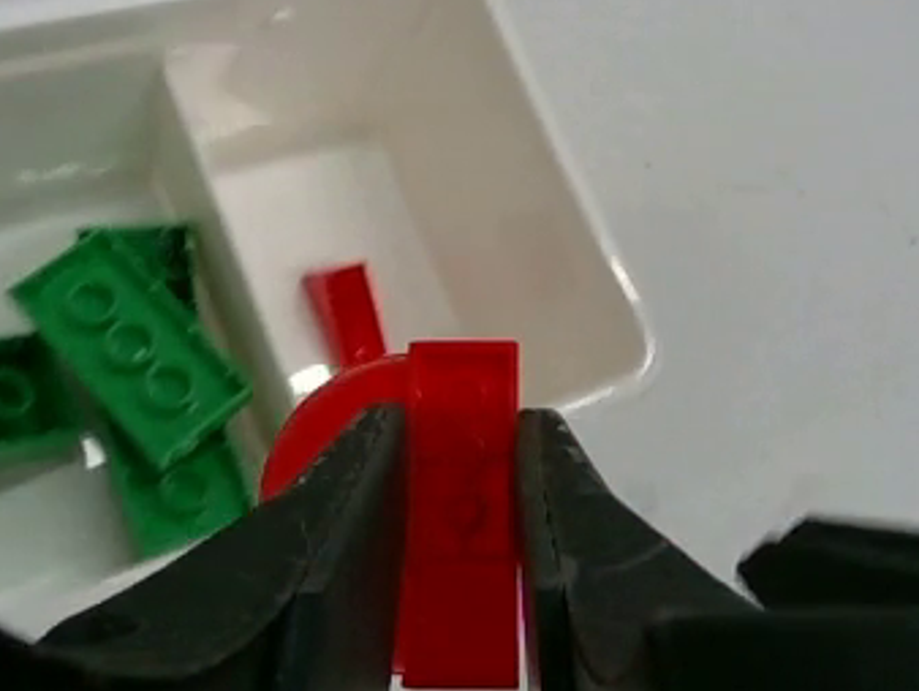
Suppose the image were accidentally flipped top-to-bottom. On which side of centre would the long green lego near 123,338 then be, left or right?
left

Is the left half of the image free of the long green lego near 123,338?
no

